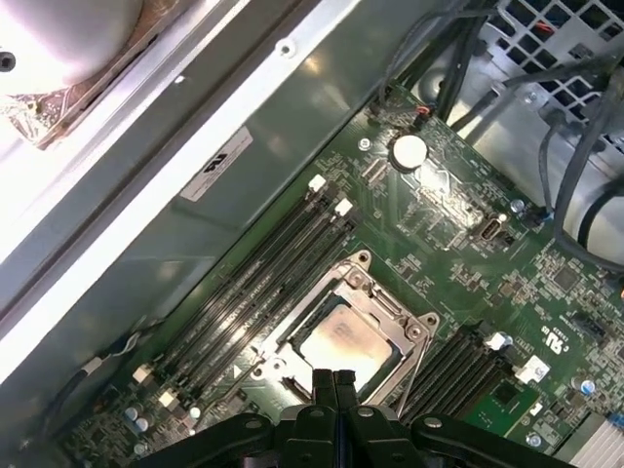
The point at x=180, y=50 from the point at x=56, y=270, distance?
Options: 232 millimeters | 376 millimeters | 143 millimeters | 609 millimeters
232 millimeters
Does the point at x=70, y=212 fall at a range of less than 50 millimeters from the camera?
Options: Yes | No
No
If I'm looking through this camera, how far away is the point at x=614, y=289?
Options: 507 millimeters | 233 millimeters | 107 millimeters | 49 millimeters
233 millimeters
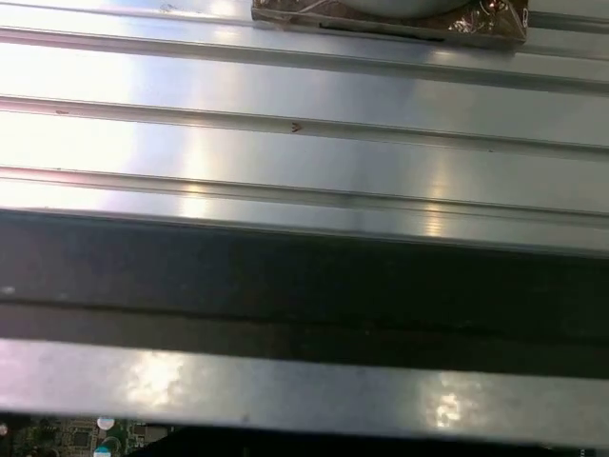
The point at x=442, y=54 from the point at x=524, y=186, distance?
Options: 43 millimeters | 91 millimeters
91 millimeters
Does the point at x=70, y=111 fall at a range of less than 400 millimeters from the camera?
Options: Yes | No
Yes
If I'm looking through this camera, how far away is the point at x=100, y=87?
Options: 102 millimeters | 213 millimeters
213 millimeters
